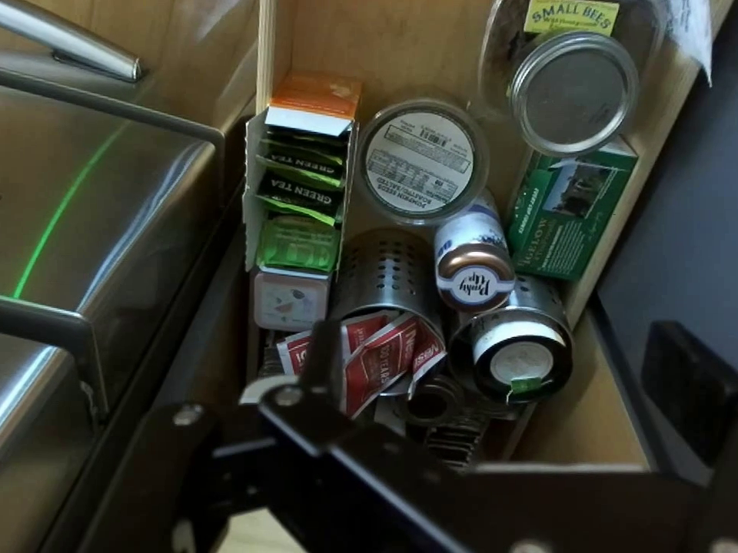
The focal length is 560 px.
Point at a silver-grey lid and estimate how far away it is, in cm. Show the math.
Position in the image: (576, 79)
Opposite edges: (553, 38), (597, 148)
Size in pixels = sqrt((597 - 553)^2 + (148 - 38)^2) = 118 px
True size ≈ 8.7 cm
Distance from the camera = focal length * true size / size in pixels = 560 * 8.7 / 118 = 41.3 cm
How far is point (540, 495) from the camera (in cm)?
8.9
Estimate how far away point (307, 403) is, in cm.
11.4
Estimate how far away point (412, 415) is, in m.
0.595
